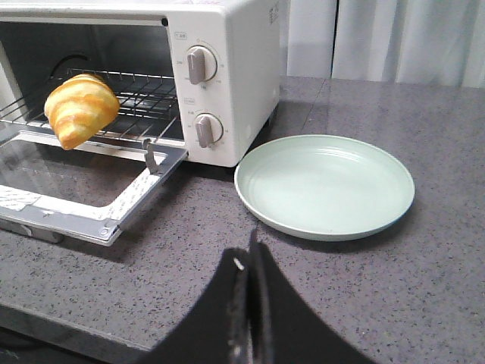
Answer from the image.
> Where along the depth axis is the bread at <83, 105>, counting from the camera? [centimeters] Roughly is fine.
The camera is 42cm from the bread at <83, 105>.
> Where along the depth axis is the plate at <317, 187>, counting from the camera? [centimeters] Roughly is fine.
Close to 45cm.
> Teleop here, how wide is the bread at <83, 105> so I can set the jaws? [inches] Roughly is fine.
I'd say 3in.
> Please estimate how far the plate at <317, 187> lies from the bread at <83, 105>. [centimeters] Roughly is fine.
Around 28cm, point to point.
